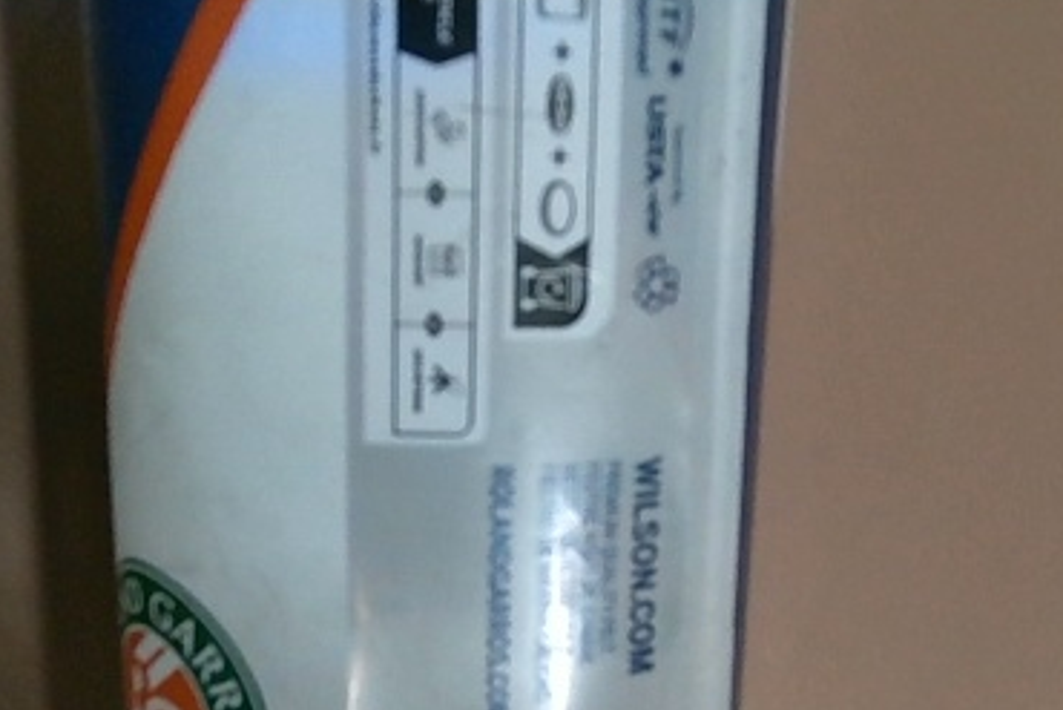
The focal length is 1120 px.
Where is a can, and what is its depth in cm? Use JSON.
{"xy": [438, 30], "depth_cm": 8.7}
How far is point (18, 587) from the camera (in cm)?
15.9
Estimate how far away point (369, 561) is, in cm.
9.4
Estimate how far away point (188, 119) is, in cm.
9.2
